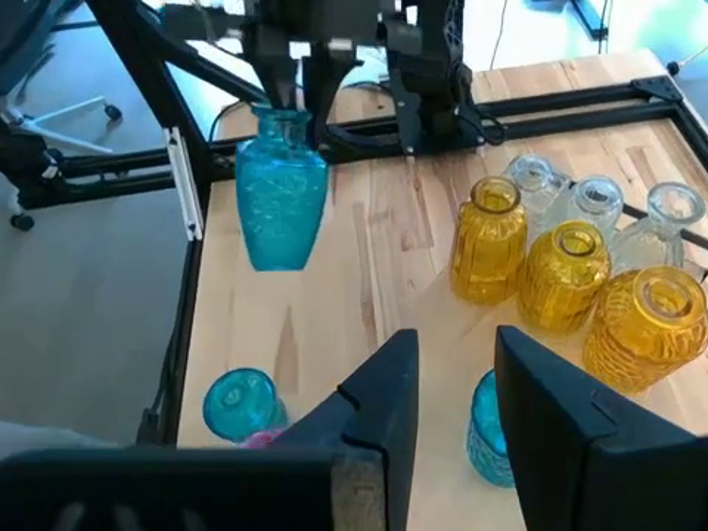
What lateral offset do the fingertips have to make up to be aligned with the yellow vases seen at 564,273? Reply in plain English. -> 9.9 centimetres right to line up with the yellow vases seen at 564,273.
Robot, how far forward along the gripper's axis is the yellow vases seen at 564,273 from your fingertips? Reply in plain English. -> The yellow vases seen at 564,273: 22.3 centimetres.
